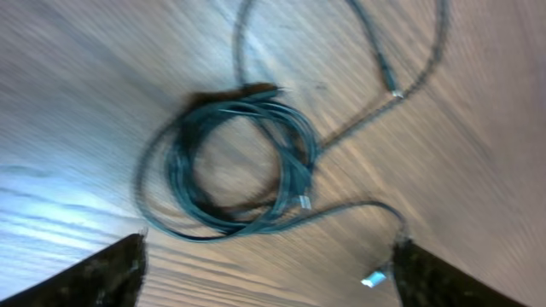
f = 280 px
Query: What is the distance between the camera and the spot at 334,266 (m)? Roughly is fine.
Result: 0.32 metres
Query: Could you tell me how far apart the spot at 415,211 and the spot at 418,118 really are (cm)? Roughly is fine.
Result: 12 centimetres
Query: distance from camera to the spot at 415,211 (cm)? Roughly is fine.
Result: 34 centimetres
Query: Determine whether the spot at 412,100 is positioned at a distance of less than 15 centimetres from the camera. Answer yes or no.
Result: No
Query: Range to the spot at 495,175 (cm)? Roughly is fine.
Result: 36 centimetres
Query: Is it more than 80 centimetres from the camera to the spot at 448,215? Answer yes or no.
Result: No
